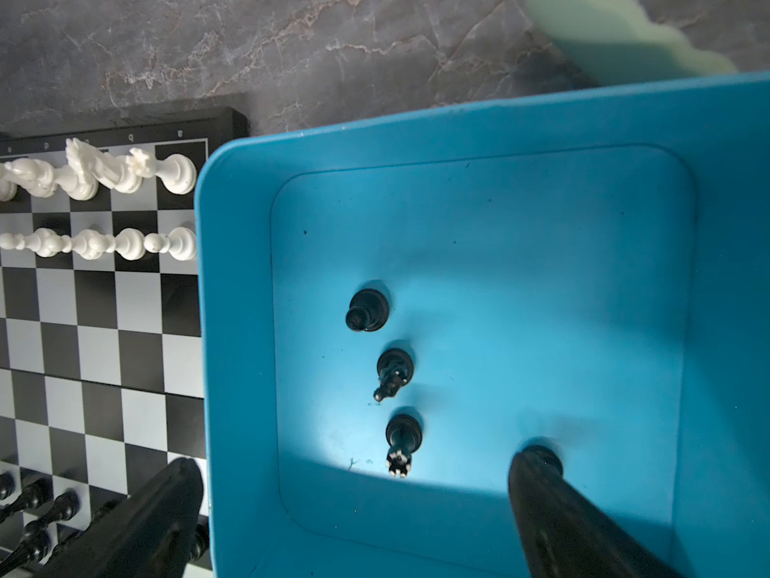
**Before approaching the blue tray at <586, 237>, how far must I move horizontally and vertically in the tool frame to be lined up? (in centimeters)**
9.8 cm right / 4.4 cm up

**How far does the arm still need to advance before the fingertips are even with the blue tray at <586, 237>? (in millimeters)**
66 mm

